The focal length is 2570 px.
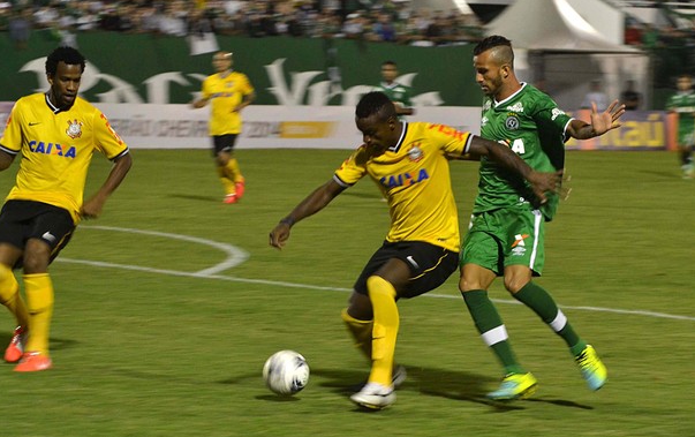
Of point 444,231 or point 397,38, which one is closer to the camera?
point 444,231

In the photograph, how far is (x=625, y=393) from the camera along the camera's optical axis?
15703mm

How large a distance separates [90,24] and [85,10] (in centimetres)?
55

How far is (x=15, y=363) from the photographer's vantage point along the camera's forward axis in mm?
17423

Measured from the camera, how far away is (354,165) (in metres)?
15.4

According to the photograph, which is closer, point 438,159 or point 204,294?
point 438,159

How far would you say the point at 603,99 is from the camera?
244 ft

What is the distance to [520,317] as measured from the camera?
69.8 ft

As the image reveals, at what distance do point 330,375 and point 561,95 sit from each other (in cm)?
6024

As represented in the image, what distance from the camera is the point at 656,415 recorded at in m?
14.5

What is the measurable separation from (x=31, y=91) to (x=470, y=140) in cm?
4299

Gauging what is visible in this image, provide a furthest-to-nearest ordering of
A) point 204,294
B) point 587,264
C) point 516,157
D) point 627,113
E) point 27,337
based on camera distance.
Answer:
1. point 627,113
2. point 587,264
3. point 204,294
4. point 27,337
5. point 516,157

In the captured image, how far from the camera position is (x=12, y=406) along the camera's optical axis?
14782 millimetres

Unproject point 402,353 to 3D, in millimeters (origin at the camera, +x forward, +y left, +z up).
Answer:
(18500, -398, -971)

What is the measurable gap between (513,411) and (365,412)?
0.85 meters

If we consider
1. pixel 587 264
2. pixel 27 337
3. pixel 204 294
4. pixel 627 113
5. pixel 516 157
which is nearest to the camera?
pixel 516 157

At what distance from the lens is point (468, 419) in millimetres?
14352

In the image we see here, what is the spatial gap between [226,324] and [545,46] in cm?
5720

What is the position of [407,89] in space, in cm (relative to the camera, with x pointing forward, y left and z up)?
(4337, -101, 218)

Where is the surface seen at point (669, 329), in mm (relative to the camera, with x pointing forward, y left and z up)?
(20281, -2538, -873)

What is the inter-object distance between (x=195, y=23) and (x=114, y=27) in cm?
264

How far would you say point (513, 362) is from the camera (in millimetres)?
14844

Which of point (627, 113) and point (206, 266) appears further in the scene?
point (627, 113)
